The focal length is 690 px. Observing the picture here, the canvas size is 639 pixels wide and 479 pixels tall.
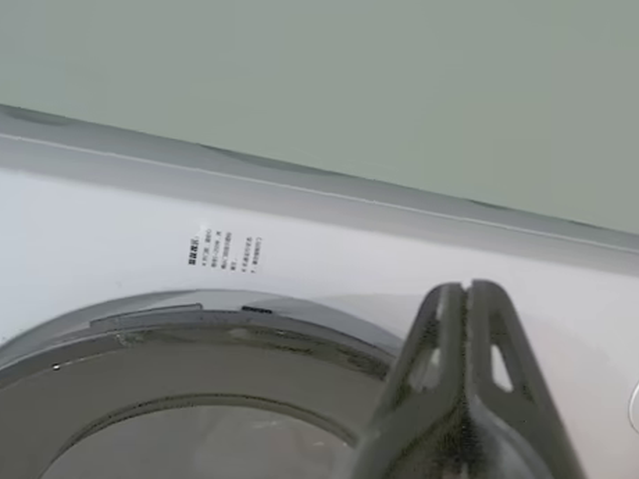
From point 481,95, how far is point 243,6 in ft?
0.561

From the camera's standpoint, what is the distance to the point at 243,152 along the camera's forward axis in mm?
503

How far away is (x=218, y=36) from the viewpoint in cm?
47.0

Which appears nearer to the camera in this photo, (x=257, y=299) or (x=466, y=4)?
(x=466, y=4)

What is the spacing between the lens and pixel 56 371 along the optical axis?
0.518m

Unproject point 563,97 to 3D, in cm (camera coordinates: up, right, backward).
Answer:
(10.6, 18.0, -48.4)

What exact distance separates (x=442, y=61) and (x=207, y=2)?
15.8cm

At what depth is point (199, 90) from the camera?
48.5cm

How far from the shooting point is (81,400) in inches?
21.28

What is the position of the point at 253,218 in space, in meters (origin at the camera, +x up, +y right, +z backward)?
(0.015, -0.045, -0.509)

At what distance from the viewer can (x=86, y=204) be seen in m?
0.505

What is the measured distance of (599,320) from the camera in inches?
21.75

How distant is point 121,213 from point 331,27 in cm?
19.3

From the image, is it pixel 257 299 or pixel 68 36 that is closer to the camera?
pixel 68 36

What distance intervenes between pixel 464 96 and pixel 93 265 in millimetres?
290

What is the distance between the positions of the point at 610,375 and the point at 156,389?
0.382 metres

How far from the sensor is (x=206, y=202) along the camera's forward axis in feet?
1.661

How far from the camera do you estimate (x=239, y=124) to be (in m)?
0.494

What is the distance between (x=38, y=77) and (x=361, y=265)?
0.247m

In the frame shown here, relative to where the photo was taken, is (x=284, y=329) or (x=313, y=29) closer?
(x=313, y=29)

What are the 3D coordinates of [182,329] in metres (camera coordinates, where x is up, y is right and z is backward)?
(-0.065, -0.094, -0.513)
